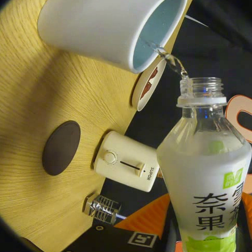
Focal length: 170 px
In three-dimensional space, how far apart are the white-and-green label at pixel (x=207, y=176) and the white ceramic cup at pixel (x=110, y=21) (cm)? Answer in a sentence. Between the white-and-green label at pixel (x=207, y=176) and the white ceramic cup at pixel (x=110, y=21), the distance is 9.6 cm.
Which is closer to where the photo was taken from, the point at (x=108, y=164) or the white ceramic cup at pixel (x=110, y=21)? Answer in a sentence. For the point at (x=108, y=164) versus the white ceramic cup at pixel (x=110, y=21), closer to the camera is the white ceramic cup at pixel (x=110, y=21).
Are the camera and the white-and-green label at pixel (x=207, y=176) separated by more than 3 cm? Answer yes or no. Yes
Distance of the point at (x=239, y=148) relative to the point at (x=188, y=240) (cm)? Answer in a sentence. The 3D distance between the point at (x=188, y=240) and the point at (x=239, y=148) comes to 10.3 cm.
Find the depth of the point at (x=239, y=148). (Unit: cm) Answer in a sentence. The point at (x=239, y=148) appears at a camera distance of 7.1 cm.
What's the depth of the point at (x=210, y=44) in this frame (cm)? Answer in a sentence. The point at (x=210, y=44) has a depth from the camera of 75.3 cm.
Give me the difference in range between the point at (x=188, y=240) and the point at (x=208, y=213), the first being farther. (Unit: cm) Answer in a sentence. Compared with the point at (x=208, y=213), the point at (x=188, y=240) is farther from the lens by 2.2 cm.
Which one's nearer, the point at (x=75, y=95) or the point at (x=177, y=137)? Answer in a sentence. Of the point at (x=75, y=95) and the point at (x=177, y=137), the one in front from the camera's view is the point at (x=177, y=137).
